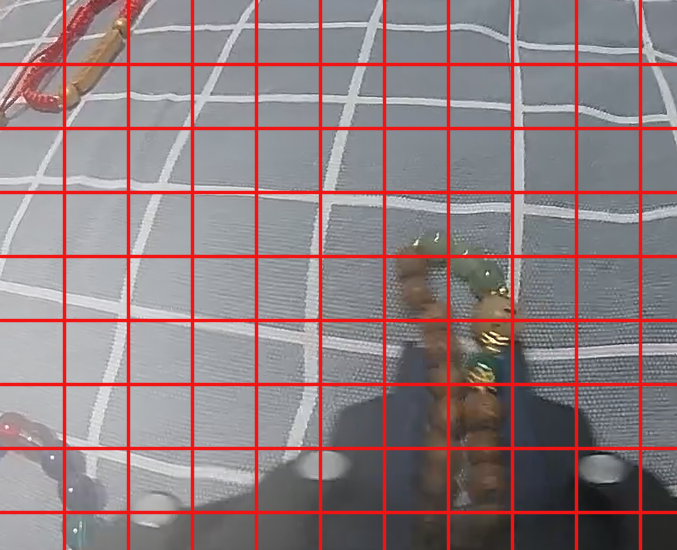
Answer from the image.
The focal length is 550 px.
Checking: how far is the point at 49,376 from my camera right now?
It's roughly 0.130m from the lens.
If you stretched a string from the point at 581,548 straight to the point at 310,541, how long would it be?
The distance is about 0.036m.
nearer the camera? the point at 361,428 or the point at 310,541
The point at 310,541, by the look of it.
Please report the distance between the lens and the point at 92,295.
About 0.139m from the camera.
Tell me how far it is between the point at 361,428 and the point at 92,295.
approx 0.087m
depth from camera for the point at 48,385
I'd estimate 0.129m.
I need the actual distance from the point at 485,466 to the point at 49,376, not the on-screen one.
I'd say 0.109m.
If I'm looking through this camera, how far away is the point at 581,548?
It's 0.063m away.
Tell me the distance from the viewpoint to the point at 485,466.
Depth: 0.096m.
